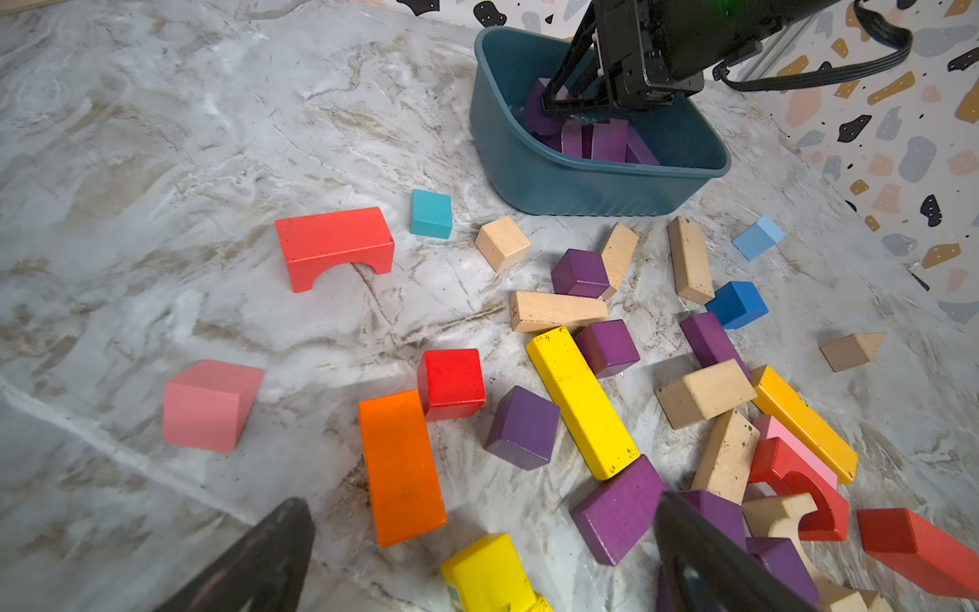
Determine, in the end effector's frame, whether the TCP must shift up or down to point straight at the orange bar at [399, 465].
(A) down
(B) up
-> A
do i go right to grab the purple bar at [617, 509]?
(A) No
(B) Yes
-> B
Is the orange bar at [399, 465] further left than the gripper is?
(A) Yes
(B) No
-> A
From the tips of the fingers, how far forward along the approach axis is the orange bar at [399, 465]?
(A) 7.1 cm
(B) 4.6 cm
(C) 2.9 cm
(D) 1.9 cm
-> B
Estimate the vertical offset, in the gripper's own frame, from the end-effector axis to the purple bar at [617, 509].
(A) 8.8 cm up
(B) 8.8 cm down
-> B
